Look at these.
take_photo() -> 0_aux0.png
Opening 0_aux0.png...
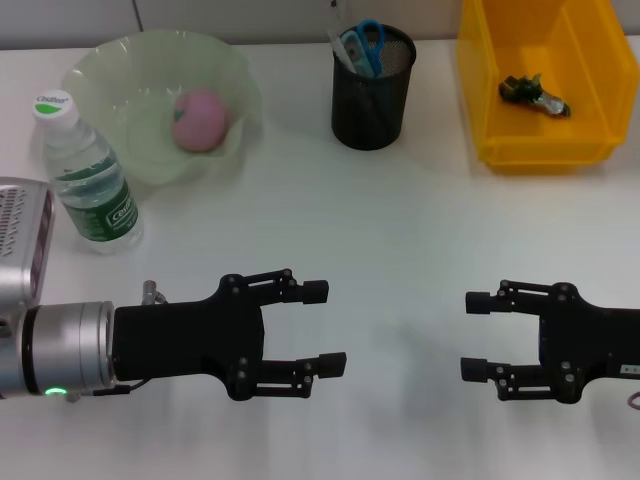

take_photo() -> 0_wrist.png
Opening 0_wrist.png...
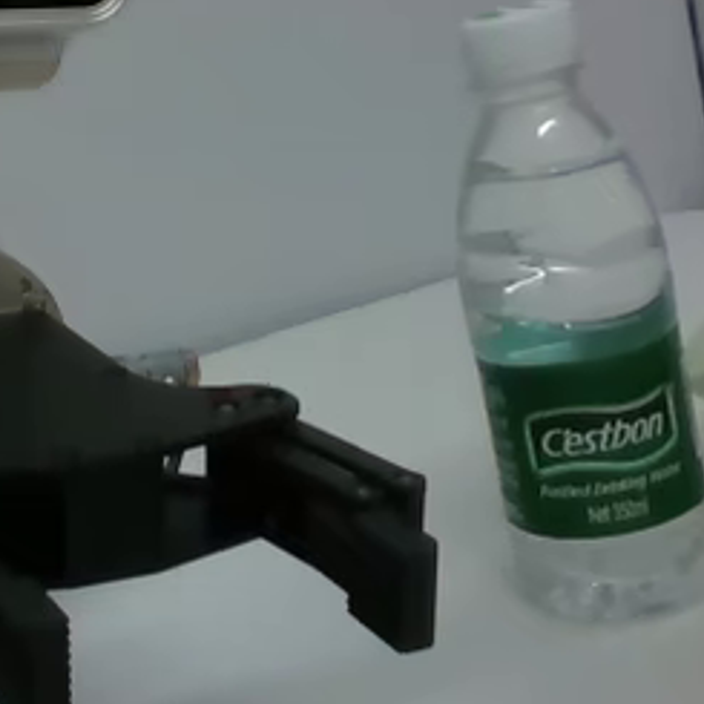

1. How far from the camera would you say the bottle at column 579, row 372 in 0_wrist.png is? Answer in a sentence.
By my estimate, the bottle at column 579, row 372 in 0_wrist.png is 0.486 m from the camera.
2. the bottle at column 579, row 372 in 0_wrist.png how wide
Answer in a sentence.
The real width of the bottle at column 579, row 372 in 0_wrist.png is roughly 0.058 m.
